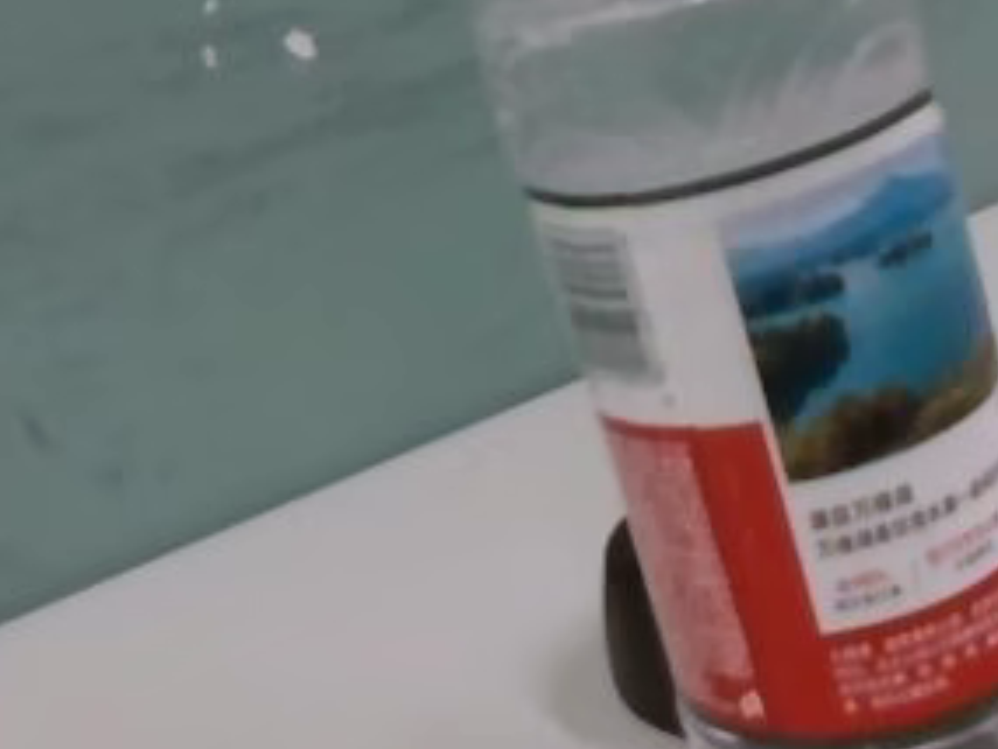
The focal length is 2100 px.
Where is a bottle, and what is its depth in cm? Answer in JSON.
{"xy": [702, 40], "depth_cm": 28.9}
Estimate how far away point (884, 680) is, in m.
0.313
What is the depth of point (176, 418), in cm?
59.4
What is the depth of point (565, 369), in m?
0.639
